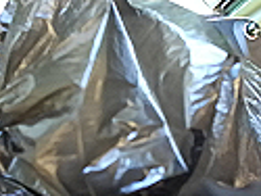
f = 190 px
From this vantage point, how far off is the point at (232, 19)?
Approx. 55.2 cm
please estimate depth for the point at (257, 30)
Approx. 54.6 cm
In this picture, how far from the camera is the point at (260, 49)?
Approx. 52.4 cm
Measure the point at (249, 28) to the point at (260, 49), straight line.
Approx. 7.3 cm
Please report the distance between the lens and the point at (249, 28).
Approx. 54.4 cm
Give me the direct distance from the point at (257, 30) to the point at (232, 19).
Approx. 8.2 cm
